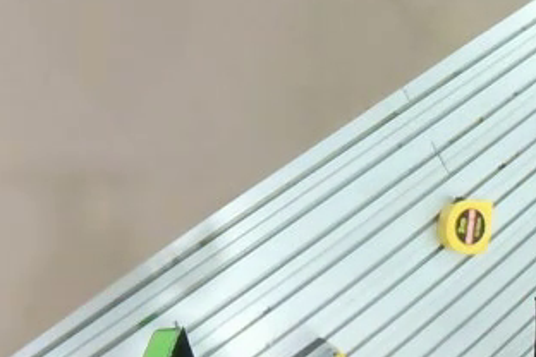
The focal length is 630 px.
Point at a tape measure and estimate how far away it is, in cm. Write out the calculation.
Pixel: (466, 223)
Opposite edges: (463, 199), (463, 253)
Apparent span = 253 - 199 = 54 px
Actual span ~ 5.7 cm
Distance = focal length * actual span / apparent span = 630 * 5.7 / 54 = 66.5 cm
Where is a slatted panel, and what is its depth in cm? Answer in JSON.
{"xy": [371, 194], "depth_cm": 63.8}
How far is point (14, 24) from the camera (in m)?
0.379
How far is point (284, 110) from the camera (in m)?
0.459
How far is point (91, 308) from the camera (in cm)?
52.5
